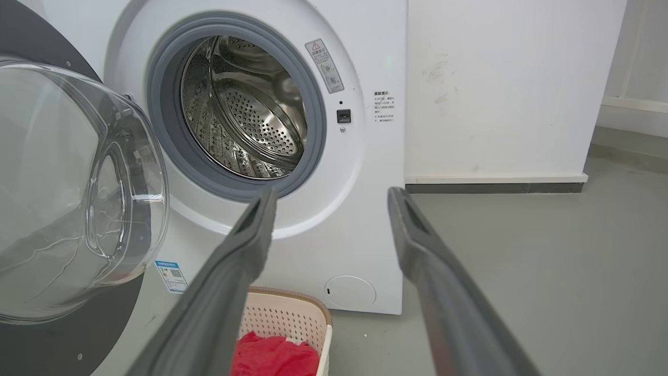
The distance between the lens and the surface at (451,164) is 42 in.
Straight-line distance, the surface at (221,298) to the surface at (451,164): 44 in.
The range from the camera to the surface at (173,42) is 18 in.
